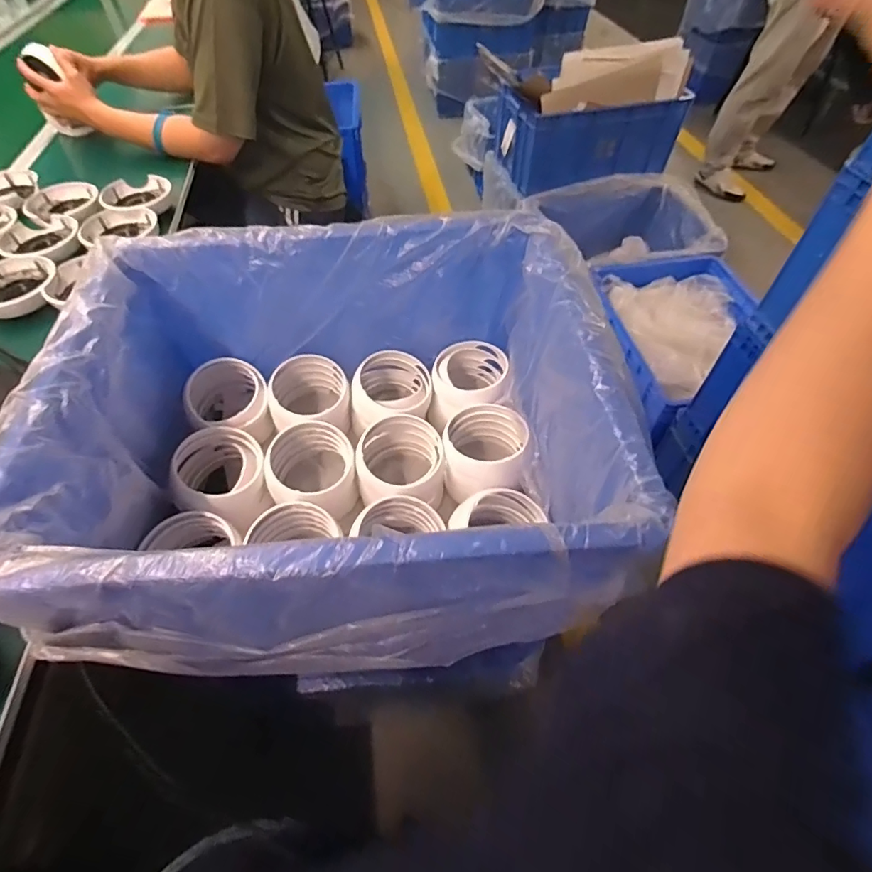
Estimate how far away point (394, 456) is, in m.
0.60
